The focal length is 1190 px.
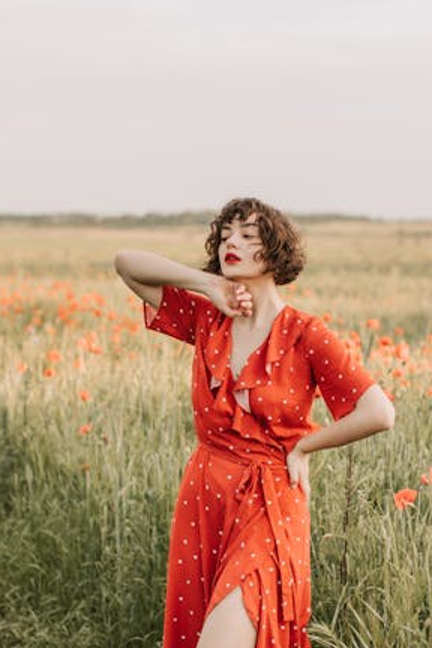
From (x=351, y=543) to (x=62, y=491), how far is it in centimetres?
201

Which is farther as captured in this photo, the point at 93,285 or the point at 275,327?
the point at 93,285

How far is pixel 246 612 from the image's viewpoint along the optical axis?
10.9ft

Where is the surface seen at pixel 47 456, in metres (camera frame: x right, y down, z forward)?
(-0.90, 0.71, 6.40)

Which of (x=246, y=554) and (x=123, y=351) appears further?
(x=123, y=351)

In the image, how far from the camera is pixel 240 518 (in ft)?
11.4

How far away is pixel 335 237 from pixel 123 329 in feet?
152

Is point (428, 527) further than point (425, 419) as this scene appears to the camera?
No

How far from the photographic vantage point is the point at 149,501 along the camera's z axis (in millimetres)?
5192

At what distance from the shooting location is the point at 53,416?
663 cm

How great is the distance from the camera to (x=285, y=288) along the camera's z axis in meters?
18.0

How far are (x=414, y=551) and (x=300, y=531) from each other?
0.37 metres

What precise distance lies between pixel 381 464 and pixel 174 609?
49.2 inches

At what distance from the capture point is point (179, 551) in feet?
12.0

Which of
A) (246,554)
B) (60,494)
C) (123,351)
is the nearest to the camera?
(246,554)

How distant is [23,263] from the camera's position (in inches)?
1211

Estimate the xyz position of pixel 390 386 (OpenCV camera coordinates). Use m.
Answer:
(0.97, 0.34, 6.56)

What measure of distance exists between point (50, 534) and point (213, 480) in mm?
2039

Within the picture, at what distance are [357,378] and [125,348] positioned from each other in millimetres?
6180

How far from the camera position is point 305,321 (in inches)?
140

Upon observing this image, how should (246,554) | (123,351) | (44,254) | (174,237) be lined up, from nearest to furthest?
(246,554), (123,351), (44,254), (174,237)

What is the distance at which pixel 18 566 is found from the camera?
18.1 feet

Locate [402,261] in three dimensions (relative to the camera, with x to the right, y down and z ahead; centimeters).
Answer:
(488, -163, 3123)
